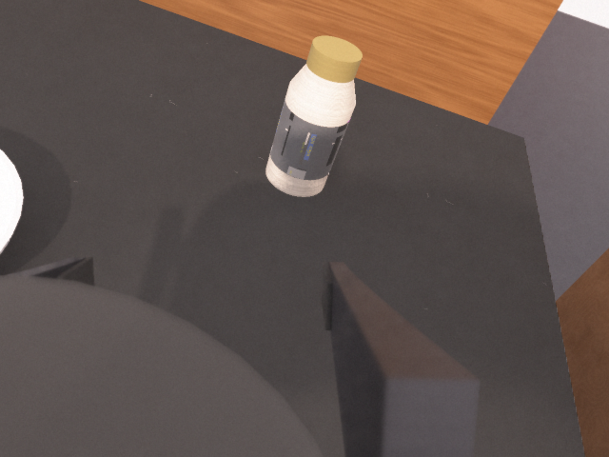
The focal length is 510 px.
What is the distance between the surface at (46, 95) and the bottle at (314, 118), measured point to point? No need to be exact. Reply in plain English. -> The bottle at (314, 118) lies at a distance from the surface at (46, 95) of about 0.19 meters.
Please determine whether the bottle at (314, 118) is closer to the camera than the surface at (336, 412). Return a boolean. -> False
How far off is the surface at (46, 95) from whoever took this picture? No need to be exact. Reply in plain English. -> By my estimate, the surface at (46, 95) is 0.35 meters from the camera.
